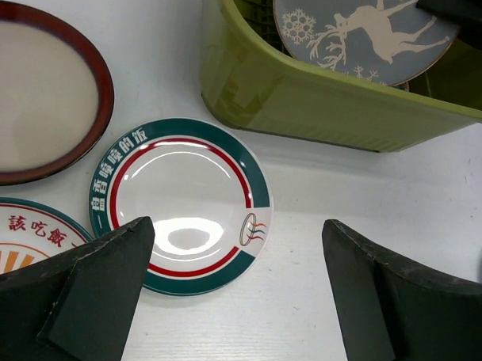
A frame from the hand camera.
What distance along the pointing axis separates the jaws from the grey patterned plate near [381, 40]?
~11.3 inches

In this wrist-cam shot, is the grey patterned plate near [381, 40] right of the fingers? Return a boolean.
True

